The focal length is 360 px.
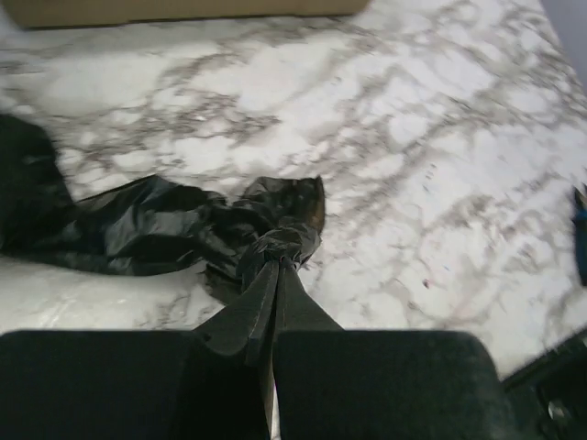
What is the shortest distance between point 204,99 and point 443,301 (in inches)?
14.26

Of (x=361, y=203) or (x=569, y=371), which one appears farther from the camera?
(x=569, y=371)

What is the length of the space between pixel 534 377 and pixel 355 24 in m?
0.51

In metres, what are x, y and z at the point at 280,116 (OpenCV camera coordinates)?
(-0.019, -0.126, 0.419)

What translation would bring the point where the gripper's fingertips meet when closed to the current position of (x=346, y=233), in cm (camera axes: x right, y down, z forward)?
(6.3, -0.9, 26.2)

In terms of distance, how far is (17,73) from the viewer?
0.34m

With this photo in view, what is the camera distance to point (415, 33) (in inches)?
20.45

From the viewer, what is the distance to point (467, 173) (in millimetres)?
486

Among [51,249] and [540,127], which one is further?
[540,127]

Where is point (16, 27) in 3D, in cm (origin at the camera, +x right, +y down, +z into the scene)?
(-27.7, -19.6, 35.3)

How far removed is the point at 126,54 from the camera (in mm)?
381

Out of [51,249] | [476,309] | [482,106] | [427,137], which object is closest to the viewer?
[51,249]

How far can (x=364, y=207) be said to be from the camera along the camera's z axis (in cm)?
42.5

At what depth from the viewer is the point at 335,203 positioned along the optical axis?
0.41 m

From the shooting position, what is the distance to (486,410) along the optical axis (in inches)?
1.14

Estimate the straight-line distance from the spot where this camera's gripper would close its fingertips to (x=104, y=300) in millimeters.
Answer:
246

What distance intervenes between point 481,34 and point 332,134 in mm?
339

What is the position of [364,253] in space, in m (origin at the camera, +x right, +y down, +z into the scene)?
(0.078, 0.033, 0.412)

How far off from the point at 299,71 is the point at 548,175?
40.4cm

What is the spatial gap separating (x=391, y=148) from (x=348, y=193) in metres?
0.09

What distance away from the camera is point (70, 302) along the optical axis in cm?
31.4

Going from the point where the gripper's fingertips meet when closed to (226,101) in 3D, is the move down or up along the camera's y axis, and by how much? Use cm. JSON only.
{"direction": "up", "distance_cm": 15.7}

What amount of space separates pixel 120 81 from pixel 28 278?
0.21m

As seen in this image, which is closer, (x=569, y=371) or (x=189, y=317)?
(x=189, y=317)

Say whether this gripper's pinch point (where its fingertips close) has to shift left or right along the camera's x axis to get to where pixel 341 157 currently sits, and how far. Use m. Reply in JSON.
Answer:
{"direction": "right", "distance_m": 0.061}

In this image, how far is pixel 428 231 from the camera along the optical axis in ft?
1.46

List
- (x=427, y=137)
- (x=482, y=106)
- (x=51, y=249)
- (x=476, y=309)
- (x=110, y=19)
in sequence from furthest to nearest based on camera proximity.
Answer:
(x=482, y=106)
(x=427, y=137)
(x=476, y=309)
(x=110, y=19)
(x=51, y=249)
